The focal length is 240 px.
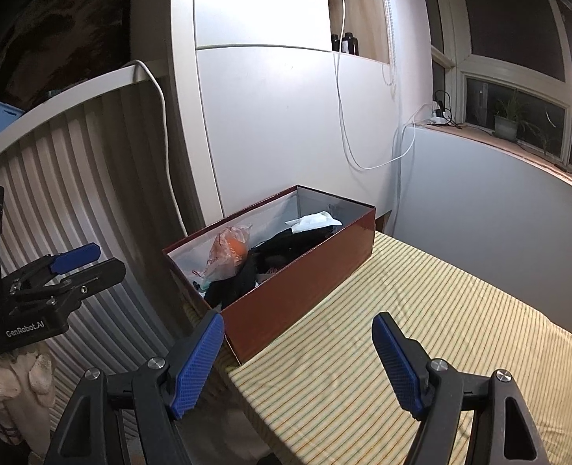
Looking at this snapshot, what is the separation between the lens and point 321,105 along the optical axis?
1.531 ft

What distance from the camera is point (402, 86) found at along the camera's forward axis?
0.604 metres

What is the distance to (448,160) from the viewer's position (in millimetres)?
590

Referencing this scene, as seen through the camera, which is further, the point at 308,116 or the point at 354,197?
the point at 354,197

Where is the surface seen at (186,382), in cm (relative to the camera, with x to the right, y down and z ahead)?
(-3.5, 5.1, 6.7)

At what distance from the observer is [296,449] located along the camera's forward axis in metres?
0.172

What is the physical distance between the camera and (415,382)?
6.0 cm

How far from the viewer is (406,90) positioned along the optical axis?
62.4 cm

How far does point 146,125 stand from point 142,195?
14.5 centimetres

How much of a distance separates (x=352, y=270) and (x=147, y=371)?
1.200 feet

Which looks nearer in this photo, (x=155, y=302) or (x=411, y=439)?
(x=411, y=439)

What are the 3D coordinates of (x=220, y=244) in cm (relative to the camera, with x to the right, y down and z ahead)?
(-8.7, 1.6, 31.7)

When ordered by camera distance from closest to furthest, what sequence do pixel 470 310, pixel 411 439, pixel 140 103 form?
1. pixel 411 439
2. pixel 470 310
3. pixel 140 103

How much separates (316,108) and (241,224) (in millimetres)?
285

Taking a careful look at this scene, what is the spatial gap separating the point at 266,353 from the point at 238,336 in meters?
0.057

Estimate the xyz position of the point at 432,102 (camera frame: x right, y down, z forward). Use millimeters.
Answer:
(589, -549, 761)

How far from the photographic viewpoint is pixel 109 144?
0.360 meters

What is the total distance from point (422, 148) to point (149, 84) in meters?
0.741

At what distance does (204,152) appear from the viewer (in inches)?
14.04

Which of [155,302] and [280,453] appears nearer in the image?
[280,453]

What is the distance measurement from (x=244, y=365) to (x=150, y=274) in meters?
0.380

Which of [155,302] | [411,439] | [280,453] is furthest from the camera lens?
[155,302]

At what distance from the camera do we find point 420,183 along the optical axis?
27.60 inches
